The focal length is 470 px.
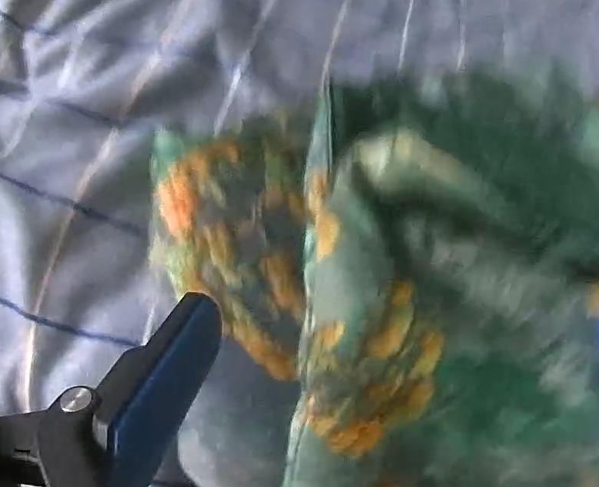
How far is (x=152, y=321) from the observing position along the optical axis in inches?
7.35

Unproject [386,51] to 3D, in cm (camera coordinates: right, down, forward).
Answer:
(5.4, -12.5, 29.0)

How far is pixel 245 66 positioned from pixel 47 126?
0.111 metres

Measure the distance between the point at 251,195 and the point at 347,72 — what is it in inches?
4.90

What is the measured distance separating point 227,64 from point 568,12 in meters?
0.384

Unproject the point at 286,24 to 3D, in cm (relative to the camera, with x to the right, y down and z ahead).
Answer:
(-1.2, -12.9, 26.5)

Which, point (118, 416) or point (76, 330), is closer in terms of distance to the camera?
point (118, 416)

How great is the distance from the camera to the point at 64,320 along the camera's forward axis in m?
0.176

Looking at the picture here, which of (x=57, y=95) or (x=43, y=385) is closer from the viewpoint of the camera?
(x=43, y=385)

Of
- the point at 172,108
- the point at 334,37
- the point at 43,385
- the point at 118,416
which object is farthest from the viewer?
the point at 334,37

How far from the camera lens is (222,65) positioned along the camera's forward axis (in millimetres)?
242

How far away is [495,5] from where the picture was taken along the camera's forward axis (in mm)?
356

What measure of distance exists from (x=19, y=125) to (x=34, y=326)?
9.8cm

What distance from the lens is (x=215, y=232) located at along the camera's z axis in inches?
7.12

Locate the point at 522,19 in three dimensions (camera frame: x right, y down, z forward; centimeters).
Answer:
(19.7, -20.1, 36.2)

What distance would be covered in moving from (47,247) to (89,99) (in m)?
0.078

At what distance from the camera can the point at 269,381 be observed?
0.178 m

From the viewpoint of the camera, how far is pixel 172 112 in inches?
8.97

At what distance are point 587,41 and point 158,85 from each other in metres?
0.410

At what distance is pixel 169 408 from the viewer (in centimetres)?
8.7

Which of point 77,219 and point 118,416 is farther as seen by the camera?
point 77,219

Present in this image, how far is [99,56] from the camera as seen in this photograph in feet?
0.737

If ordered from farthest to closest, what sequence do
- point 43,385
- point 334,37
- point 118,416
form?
point 334,37, point 43,385, point 118,416
